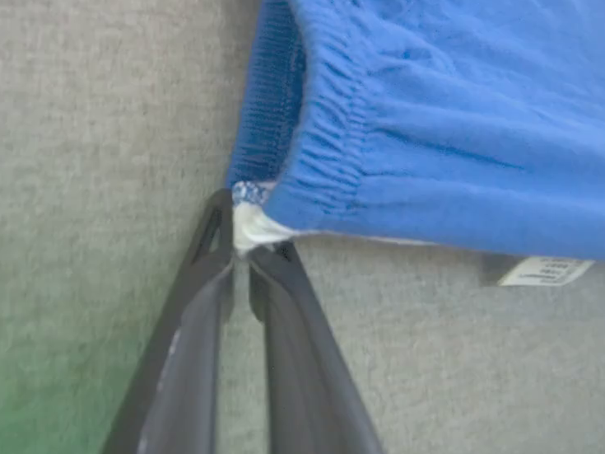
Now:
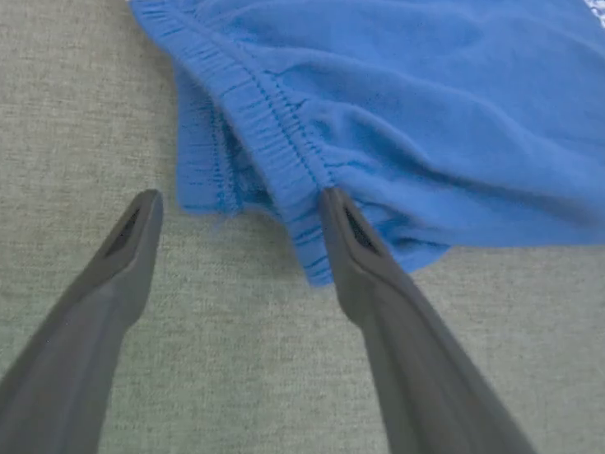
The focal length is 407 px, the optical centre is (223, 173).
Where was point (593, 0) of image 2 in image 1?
out of view
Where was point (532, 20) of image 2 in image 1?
out of view
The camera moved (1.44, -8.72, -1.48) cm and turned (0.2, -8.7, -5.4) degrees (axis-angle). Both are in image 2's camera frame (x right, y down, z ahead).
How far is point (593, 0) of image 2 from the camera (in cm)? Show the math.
Match in image 1: out of view, so can't triangulate
Depth: about 21.3 cm
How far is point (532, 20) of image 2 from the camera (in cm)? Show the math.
Match in image 1: out of view, so can't triangulate
Depth: about 19.0 cm
